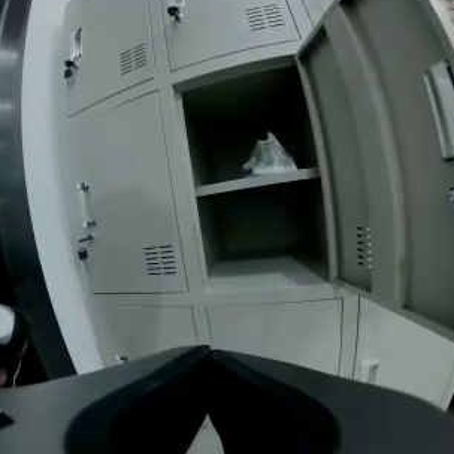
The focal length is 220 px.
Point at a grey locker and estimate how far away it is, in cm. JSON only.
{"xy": [105, 38], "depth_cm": 42.7}
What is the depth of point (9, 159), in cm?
38.2
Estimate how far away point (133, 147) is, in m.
0.448
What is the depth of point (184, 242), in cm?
44.8
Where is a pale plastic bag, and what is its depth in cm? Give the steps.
Pixel: (268, 159)
Edges: (253, 174), (283, 149)
Size in pixels = √((283 − 253)² + (174 − 149)²) = 39 px
Real size ≈ 8.2 cm
Depth = focal length × real size / size in pixels = 220 × 8.2 / 39 = 46.3 cm
